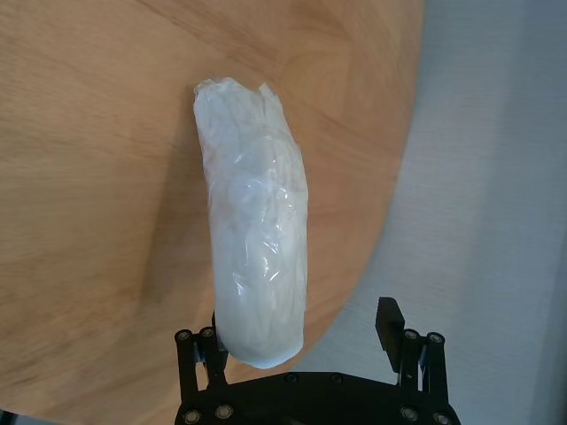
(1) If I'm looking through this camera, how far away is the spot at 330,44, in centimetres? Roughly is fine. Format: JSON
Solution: {"estimate_cm": 28}
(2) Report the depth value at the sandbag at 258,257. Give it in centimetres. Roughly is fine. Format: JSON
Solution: {"estimate_cm": 14}
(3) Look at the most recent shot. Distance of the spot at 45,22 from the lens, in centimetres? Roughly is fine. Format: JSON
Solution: {"estimate_cm": 12}
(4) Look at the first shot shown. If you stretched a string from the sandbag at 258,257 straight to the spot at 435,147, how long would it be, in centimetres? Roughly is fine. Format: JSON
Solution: {"estimate_cm": 46}
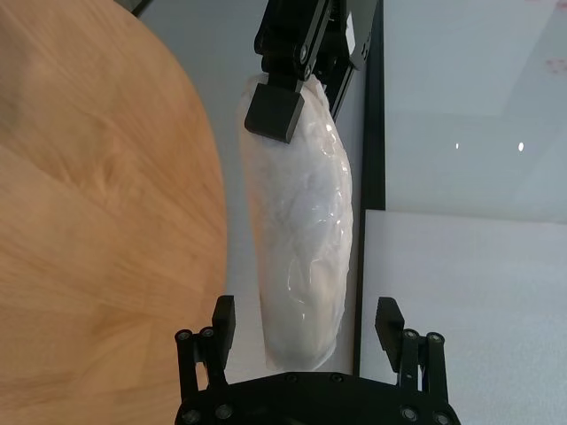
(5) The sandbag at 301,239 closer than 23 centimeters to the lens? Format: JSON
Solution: {"estimate": true}
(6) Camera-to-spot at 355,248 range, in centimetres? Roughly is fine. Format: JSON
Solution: {"estimate_cm": 71}
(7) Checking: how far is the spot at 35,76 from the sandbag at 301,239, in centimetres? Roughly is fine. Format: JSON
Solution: {"estimate_cm": 22}
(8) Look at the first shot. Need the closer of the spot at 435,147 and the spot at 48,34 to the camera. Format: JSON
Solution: {"estimate": "spot at 48,34"}
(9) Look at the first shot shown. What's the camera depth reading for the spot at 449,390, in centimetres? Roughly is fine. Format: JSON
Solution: {"estimate_cm": 43}
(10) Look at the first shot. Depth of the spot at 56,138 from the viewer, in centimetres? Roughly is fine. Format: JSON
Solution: {"estimate_cm": 13}
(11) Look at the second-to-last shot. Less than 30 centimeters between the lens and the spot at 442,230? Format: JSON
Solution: {"estimate": false}
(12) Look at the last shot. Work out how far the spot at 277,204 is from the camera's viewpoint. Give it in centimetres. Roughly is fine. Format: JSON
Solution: {"estimate_cm": 14}
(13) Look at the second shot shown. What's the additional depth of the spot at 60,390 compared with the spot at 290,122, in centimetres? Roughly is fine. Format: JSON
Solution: {"estimate_cm": 14}
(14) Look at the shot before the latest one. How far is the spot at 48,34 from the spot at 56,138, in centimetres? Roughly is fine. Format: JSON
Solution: {"estimate_cm": 3}
